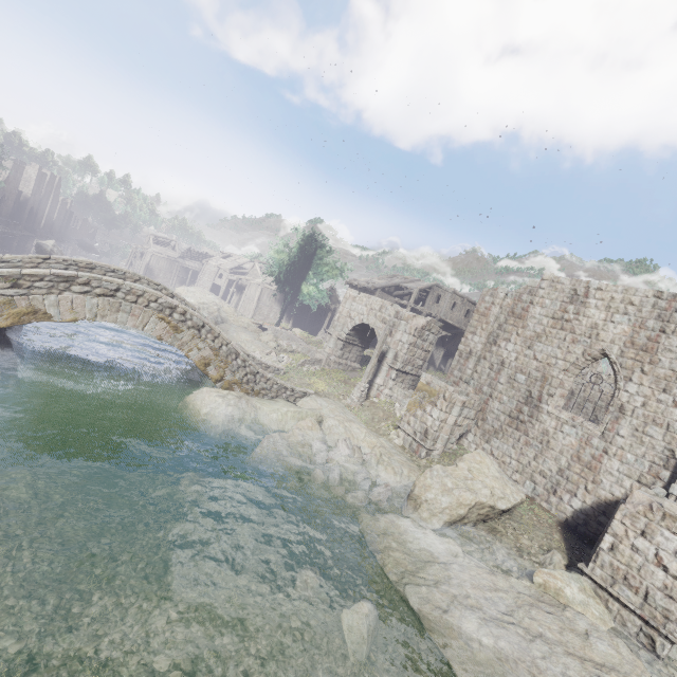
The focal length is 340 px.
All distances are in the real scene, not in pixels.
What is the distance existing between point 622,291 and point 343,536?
47.6ft

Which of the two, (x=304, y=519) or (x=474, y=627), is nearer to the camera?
(x=474, y=627)

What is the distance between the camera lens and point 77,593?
6734 millimetres

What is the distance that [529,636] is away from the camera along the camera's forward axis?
784 centimetres

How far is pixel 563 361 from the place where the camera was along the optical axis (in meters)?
15.0

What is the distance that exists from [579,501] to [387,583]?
897 cm

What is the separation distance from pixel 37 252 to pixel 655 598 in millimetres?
58588

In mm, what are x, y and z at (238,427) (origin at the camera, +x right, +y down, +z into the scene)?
(-4432, 3963, 15008)

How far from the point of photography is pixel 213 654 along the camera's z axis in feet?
21.1

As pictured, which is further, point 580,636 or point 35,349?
point 35,349

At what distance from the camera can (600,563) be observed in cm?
1011

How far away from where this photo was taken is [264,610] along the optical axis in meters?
7.61

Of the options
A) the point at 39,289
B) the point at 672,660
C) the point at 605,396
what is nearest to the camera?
the point at 672,660

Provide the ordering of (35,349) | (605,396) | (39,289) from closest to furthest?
(39,289)
(35,349)
(605,396)

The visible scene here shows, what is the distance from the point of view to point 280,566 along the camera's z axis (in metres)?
8.85

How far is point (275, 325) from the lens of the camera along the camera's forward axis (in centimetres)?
4334

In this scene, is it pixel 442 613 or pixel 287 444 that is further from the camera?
pixel 287 444

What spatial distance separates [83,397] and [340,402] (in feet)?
41.3

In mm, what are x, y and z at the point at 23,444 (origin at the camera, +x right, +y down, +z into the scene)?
(-9253, 3126, 9953)

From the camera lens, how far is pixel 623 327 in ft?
44.5

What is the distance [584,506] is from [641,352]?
6.28m

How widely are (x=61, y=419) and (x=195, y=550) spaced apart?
7.29 metres

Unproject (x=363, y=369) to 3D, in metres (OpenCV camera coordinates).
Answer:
(2.04, 2.56, 27.80)
